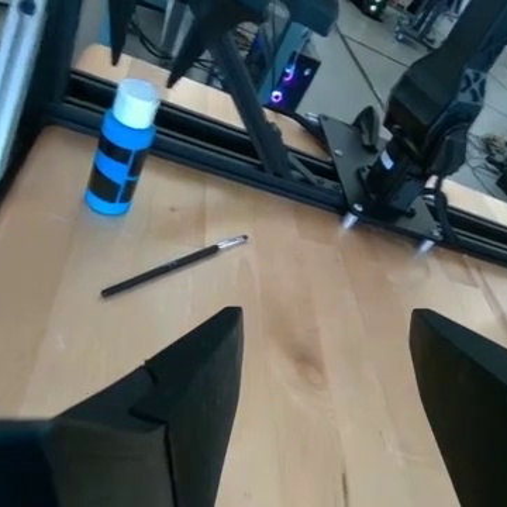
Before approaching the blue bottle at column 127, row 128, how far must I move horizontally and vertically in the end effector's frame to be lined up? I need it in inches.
It's 4.6 inches left and 1.0 inches up.
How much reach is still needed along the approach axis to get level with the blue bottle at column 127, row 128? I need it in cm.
21.4 centimetres in the pointing direction.
